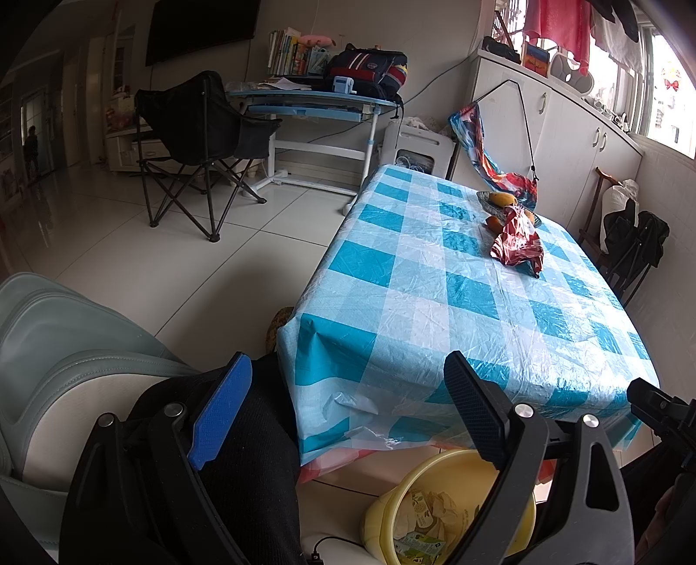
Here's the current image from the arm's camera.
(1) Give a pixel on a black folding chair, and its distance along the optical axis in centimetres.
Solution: (196, 144), 76.9 cm
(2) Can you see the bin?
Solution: yes
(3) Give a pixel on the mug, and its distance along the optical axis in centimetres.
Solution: I can't tell, because I don't see any mug.
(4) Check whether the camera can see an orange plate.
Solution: no
